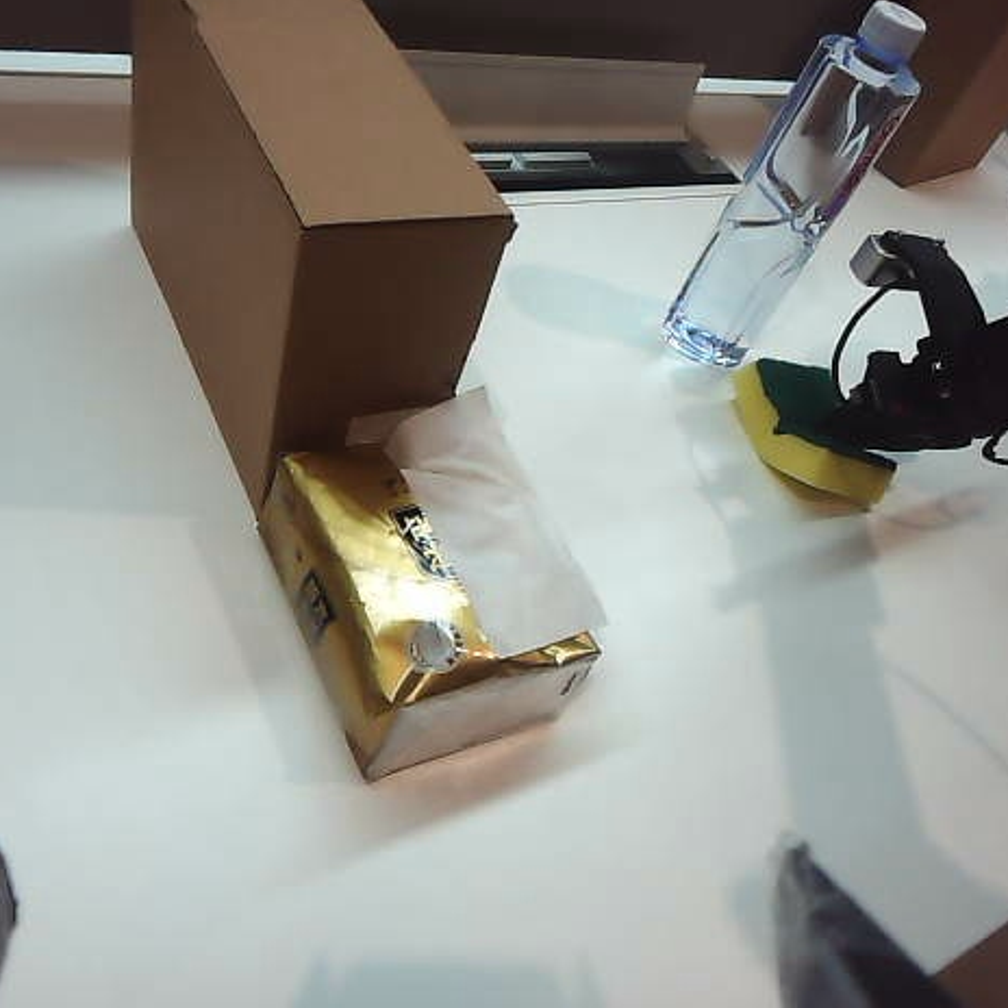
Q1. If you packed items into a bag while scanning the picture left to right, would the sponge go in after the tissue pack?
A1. yes

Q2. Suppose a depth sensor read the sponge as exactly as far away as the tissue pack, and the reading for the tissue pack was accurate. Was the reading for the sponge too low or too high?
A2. too low

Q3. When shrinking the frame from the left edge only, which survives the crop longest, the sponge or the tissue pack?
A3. the sponge

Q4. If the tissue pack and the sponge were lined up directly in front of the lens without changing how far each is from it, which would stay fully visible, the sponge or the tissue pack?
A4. the tissue pack

